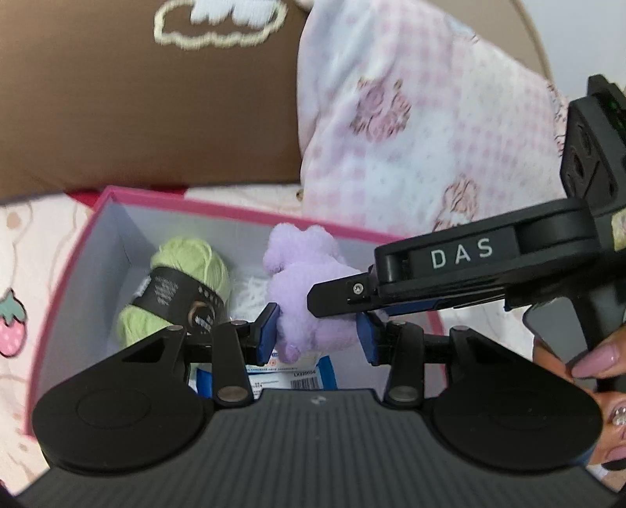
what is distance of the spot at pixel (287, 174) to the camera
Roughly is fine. Approximately 0.37 metres
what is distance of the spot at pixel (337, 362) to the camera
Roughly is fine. Approximately 0.27 metres
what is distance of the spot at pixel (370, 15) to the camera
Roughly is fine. Approximately 0.24 metres
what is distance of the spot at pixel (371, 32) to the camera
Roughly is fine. Approximately 0.25 metres
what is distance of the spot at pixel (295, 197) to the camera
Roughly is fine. Approximately 0.38 metres
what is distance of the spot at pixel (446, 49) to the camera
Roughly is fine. Approximately 0.27 metres
